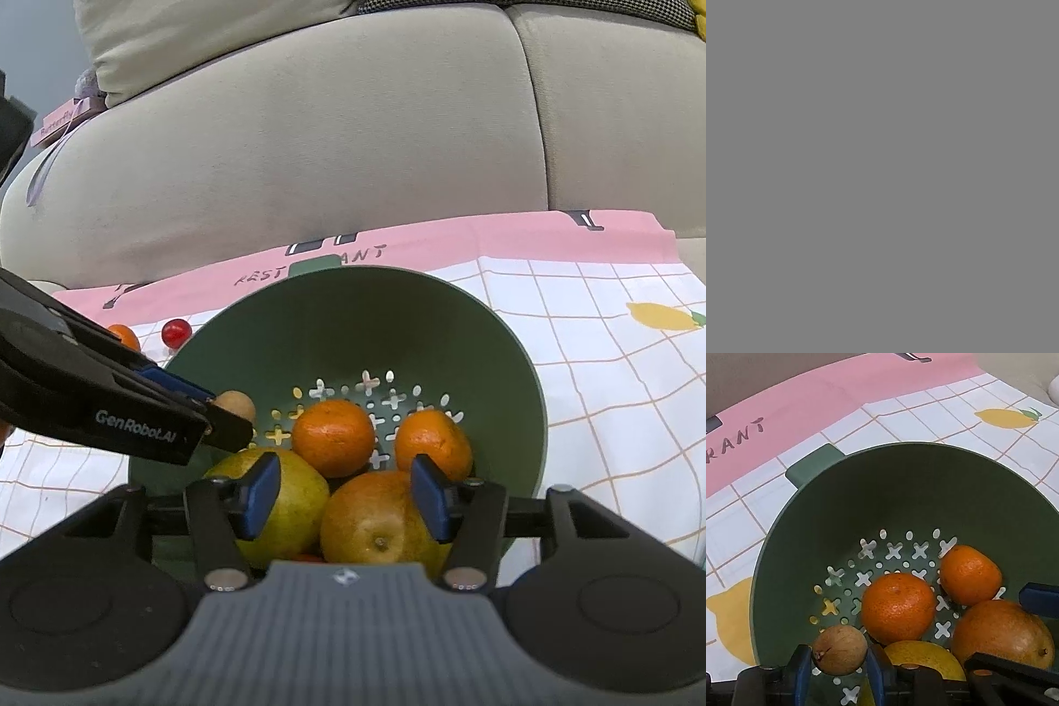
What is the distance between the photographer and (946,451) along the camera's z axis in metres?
0.201

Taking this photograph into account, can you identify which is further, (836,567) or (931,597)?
(836,567)

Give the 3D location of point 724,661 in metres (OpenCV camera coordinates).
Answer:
(-0.104, 0.086, 0.188)

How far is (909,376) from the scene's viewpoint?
14.59 inches

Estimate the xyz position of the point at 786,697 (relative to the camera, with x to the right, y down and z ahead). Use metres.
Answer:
(-0.029, 0.051, 0.089)

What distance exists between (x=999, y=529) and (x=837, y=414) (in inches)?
7.61

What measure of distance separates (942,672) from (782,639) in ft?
0.277

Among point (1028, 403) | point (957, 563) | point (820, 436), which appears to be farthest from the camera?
point (1028, 403)

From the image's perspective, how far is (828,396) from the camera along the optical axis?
1.093ft

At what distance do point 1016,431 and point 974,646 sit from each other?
26.0 centimetres

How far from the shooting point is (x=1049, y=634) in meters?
0.171

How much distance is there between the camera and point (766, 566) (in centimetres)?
14.7

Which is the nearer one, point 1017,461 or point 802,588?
point 802,588

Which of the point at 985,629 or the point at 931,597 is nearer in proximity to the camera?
the point at 985,629

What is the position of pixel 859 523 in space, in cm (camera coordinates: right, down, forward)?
(-1.6, -0.4, 22.5)

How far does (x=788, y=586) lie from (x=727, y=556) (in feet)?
0.297

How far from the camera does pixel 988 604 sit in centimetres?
19.0

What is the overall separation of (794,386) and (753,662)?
0.298 metres

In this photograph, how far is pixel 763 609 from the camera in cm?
14.1

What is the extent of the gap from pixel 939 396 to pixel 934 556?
0.212 meters

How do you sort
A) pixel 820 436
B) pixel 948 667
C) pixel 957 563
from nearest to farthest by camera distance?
pixel 948 667
pixel 957 563
pixel 820 436

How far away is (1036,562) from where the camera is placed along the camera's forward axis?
0.687 feet

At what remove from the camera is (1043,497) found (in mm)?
195
